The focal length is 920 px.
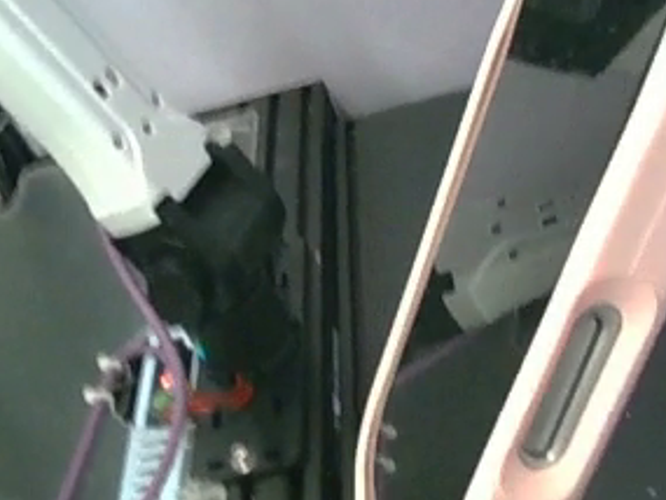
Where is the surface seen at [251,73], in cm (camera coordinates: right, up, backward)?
(-7.1, 15.6, -83.8)

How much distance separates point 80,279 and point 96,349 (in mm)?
86

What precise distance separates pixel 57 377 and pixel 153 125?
0.258 meters

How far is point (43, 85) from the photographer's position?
0.457 meters

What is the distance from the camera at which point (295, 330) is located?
58.8cm

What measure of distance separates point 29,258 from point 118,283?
10.8cm

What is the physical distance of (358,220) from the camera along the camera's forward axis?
27.01 inches

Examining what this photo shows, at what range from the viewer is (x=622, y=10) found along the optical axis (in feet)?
0.447

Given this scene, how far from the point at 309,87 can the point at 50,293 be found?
0.939 feet

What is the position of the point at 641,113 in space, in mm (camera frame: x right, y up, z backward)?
(30, 13, -88)

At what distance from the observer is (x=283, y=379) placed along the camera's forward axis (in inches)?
22.59

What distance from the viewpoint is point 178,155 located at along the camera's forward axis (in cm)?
49.3

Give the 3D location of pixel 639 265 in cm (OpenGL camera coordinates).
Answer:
(3.1, -0.1, -9.0)

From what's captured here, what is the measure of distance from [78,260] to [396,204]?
0.265 m

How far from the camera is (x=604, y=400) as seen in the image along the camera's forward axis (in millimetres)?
93

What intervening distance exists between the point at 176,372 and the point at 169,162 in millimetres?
135

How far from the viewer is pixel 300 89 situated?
83.7 centimetres

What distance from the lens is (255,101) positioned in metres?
0.848
